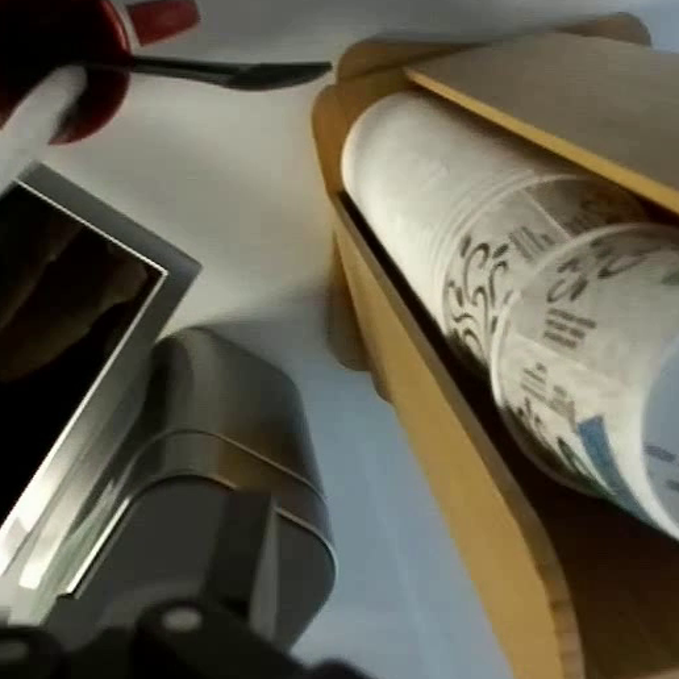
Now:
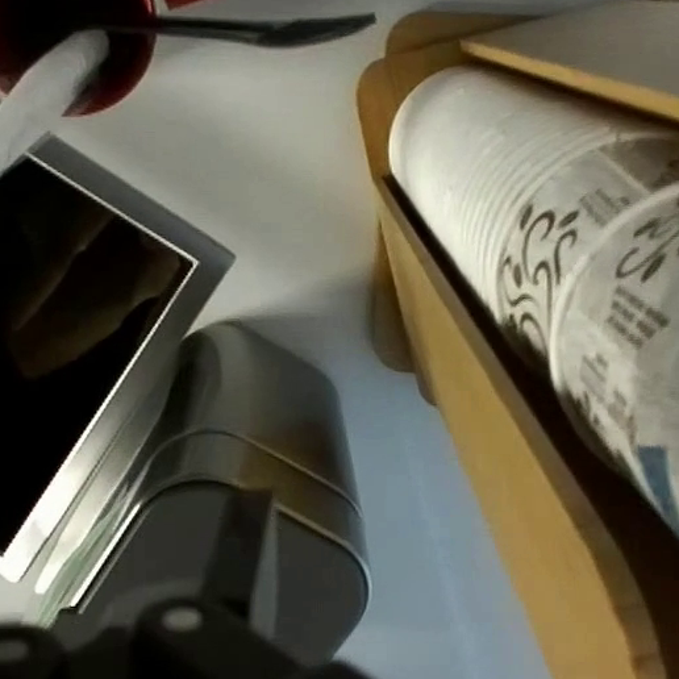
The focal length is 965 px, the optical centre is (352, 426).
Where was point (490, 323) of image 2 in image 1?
[437, 334]
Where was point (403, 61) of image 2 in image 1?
[353, 86]
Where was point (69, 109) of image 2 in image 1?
[53, 139]
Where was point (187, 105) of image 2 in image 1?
[156, 128]
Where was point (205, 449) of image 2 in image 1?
[185, 447]
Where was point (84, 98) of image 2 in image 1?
[66, 128]
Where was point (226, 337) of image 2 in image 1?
[196, 342]
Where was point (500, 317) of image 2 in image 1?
[446, 330]
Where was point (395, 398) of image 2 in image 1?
[352, 394]
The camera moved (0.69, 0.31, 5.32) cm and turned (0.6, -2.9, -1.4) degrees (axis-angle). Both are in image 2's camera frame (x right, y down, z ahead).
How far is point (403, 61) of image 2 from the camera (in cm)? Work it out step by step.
Same point in image 1: (353, 86)
Lens distortion: small
Without the rotation = (353, 86) rotated by (-0.6, 2.9, 1.4) degrees = (410, 98)
Shift in y = 98 - 61 = 37 px
Pixels from centre = 98 - 426 = -328 px
Depth = (focal length * move down - pixels from centre * move ahead) / shift = (965 * 0.31 - (-328) * 5.32) / 37 = (299.15 - (-1744.96)) / 37 = 2044.11 / 37 = 55.2 cm
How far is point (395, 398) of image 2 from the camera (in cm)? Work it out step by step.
Same point in image 1: (352, 394)
Lens distortion: small
Without the rotation = (352, 394) rotated by (-0.6, 2.9, 1.4) degrees = (402, 405)
Shift in x = 402 - 395 = 7 px, too small to triangulate
Depth by eye: about 67.1 cm
